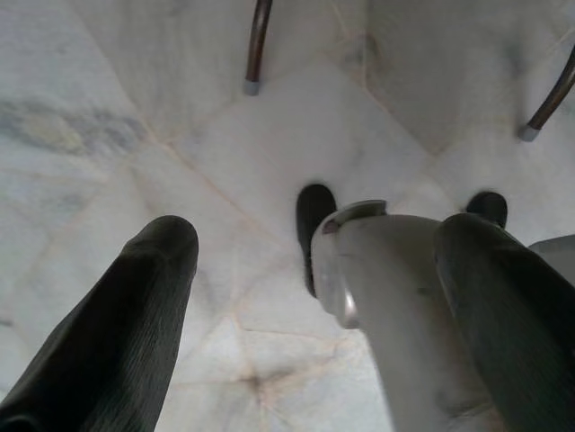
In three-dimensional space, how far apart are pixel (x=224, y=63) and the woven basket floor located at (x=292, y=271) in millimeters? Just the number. not in the image
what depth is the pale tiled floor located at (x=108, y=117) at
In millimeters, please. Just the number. 571
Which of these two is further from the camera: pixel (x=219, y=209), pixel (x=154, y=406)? pixel (x=219, y=209)
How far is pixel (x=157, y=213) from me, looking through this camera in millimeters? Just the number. 589
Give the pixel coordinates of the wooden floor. not in the image
